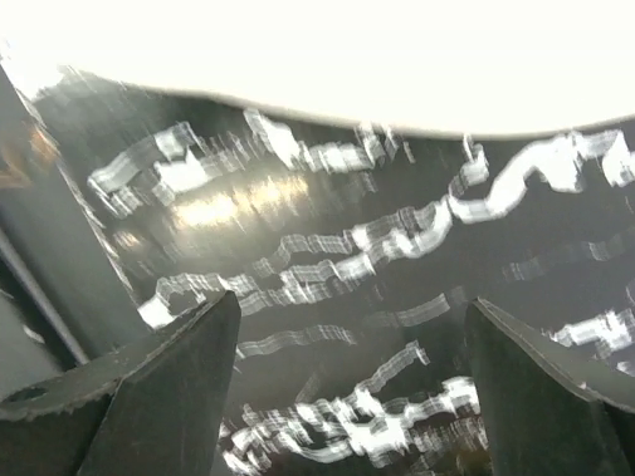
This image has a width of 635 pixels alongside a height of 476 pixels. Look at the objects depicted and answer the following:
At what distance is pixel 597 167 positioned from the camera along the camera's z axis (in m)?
0.221

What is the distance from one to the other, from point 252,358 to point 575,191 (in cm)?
17.6

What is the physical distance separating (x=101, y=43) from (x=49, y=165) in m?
0.061

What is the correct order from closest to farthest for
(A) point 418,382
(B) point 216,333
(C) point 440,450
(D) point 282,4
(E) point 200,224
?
(B) point 216,333 < (D) point 282,4 < (E) point 200,224 < (A) point 418,382 < (C) point 440,450

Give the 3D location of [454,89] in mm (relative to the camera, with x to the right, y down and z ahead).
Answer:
(52, -56, 184)

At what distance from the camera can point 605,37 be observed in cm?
18.5

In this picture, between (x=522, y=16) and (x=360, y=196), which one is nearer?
(x=522, y=16)

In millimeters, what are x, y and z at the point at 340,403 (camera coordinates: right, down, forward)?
(13, 92, 272)

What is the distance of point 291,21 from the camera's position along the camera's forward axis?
164 mm

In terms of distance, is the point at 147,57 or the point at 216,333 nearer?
the point at 216,333

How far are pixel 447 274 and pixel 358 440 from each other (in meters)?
0.123

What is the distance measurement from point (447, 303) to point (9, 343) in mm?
199

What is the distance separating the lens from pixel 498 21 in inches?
6.88

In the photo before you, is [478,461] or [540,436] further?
[478,461]

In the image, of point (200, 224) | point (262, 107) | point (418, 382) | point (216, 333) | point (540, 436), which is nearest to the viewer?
point (540, 436)

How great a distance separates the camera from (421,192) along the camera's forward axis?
213 millimetres

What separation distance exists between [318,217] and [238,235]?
1.36 inches

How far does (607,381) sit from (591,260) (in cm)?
19.6

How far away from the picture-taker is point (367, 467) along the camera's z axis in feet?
1.006

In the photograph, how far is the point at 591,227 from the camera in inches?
9.39

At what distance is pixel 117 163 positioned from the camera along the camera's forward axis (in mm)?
186

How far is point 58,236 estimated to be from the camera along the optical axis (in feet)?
0.702

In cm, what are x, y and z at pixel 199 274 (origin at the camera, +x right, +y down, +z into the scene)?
(-5.0, 1.6, 21.5)
